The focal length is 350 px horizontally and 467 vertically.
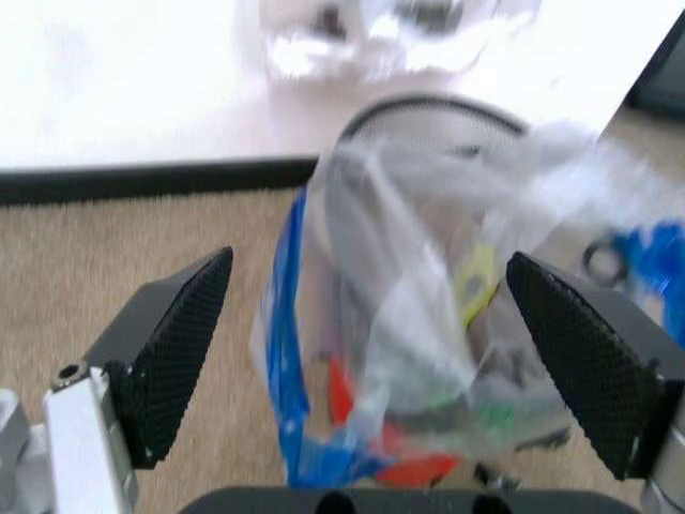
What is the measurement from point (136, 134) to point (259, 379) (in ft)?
1.032

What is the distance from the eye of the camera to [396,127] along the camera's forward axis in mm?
334

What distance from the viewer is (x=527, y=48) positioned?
539 millimetres

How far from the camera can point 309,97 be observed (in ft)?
1.672

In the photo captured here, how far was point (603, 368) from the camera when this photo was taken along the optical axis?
0.276 feet

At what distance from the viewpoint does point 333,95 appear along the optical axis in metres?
0.515

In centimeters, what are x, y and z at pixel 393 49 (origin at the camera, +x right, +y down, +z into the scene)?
(6.5, -19.6, 43.3)

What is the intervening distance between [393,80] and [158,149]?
0.358 metres

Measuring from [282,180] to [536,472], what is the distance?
488mm

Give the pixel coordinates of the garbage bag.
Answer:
(417, 322)

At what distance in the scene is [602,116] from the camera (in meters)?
0.673

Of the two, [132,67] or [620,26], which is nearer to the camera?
[132,67]

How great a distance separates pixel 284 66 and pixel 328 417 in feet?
1.071

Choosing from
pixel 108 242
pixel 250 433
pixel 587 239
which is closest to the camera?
pixel 587 239

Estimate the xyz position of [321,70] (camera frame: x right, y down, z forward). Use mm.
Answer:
(-24, -172, 422)

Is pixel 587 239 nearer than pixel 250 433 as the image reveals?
Yes

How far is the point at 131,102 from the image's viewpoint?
46.0 centimetres

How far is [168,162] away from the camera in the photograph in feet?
1.738
